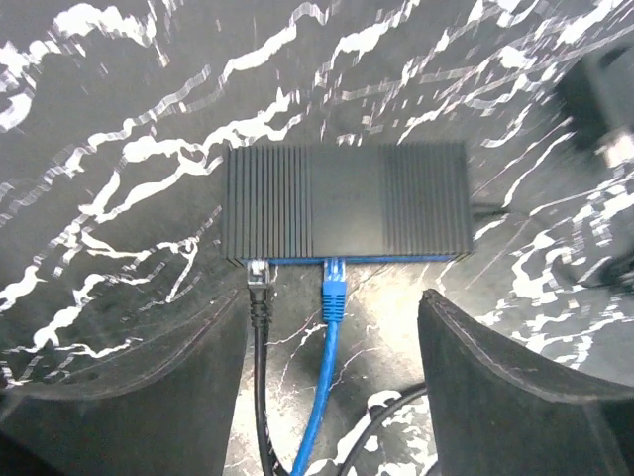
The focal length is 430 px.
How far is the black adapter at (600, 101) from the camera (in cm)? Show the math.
Actual size ≈ 6.8 cm
Edge pixels: (588, 53), (617, 164)
Size in pixels = √((617 - 588)² + (164 - 53)²) = 115 px
Distance = focal length · actual size / size in pixels = 430 · 6.8 / 115 = 25.4 cm
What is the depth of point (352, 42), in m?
0.287
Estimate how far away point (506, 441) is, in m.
0.073
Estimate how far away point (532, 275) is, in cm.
25.7
